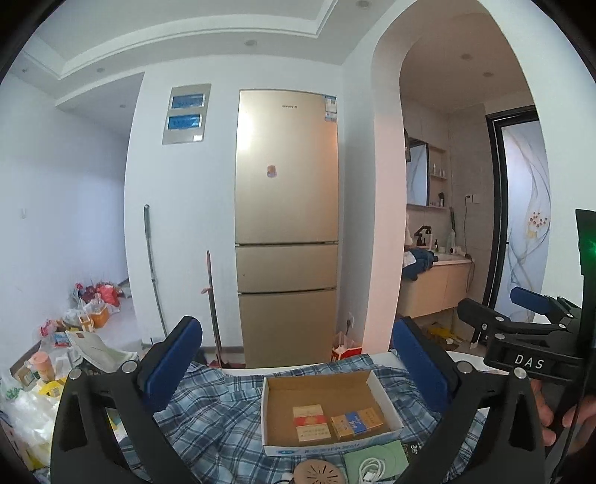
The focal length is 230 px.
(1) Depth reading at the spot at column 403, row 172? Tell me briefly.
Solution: Maybe 1.27 m.
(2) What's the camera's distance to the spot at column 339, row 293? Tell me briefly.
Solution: Approximately 1.81 m.
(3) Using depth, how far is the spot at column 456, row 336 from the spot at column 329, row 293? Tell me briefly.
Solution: Close to 1.65 m.
